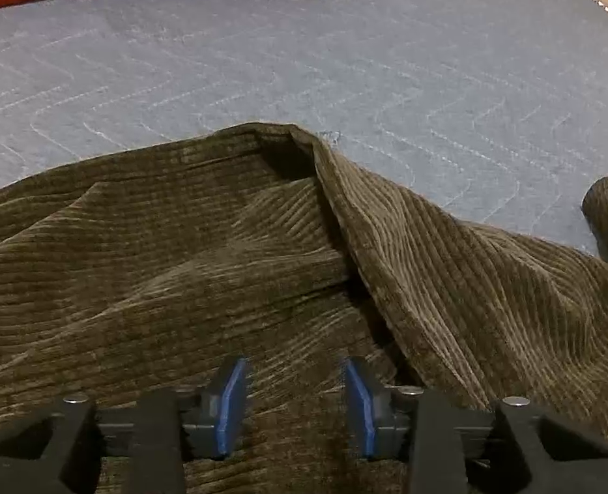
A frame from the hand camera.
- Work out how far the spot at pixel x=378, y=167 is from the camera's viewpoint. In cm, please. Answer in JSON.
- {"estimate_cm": 37.7}
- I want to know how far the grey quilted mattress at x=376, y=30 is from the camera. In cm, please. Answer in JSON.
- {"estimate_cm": 56.8}
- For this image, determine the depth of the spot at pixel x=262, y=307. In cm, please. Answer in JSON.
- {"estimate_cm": 24.1}
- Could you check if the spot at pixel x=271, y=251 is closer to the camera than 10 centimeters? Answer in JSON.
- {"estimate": false}
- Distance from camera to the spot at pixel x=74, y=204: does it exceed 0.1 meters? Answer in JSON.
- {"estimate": true}
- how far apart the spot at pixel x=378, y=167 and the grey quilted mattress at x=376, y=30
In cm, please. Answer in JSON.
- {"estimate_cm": 28.6}
